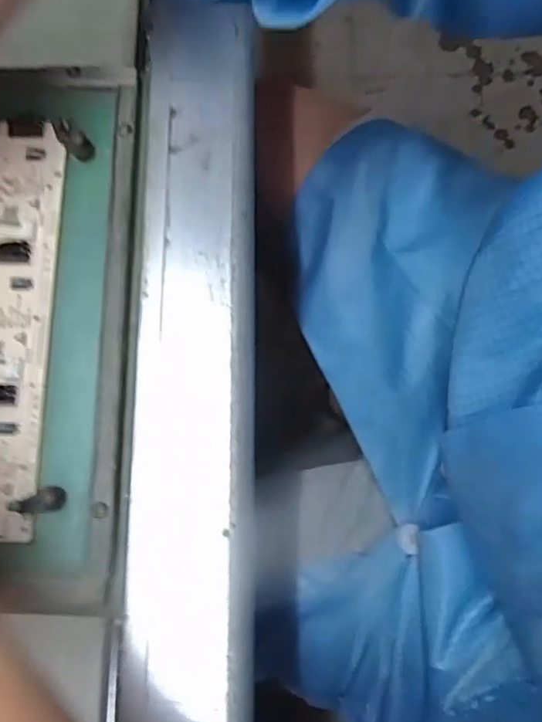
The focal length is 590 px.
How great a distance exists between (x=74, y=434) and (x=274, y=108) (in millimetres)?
410

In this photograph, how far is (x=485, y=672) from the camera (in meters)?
0.376

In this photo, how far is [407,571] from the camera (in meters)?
0.411

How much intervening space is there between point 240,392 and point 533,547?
141 mm

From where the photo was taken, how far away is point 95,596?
0.698ft

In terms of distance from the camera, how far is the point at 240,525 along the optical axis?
227 mm

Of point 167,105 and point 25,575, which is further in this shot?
point 167,105

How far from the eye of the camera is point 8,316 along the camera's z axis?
0.252 meters

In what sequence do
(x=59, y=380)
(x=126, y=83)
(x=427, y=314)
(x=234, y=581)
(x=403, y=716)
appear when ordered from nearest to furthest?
(x=234, y=581) < (x=59, y=380) < (x=126, y=83) < (x=403, y=716) < (x=427, y=314)

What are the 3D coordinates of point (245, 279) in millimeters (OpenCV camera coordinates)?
(-12, -35, 256)

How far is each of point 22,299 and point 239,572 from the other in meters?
0.150

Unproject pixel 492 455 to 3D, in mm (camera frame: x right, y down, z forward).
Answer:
(109, 48, 308)

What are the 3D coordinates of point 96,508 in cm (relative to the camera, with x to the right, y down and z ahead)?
(-6.9, 5.8, 22.4)

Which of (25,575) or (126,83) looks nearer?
(25,575)

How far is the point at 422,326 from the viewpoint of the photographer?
1.556ft

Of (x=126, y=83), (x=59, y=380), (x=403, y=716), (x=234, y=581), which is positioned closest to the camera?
(x=234, y=581)

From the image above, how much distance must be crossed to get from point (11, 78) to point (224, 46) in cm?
10.2

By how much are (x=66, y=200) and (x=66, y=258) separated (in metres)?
0.030

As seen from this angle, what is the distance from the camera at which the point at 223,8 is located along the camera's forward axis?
28.8 cm

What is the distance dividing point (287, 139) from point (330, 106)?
66.3 centimetres

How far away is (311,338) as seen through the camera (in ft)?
1.709

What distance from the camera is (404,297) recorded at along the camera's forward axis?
490 millimetres

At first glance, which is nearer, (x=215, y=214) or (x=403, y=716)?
(x=215, y=214)
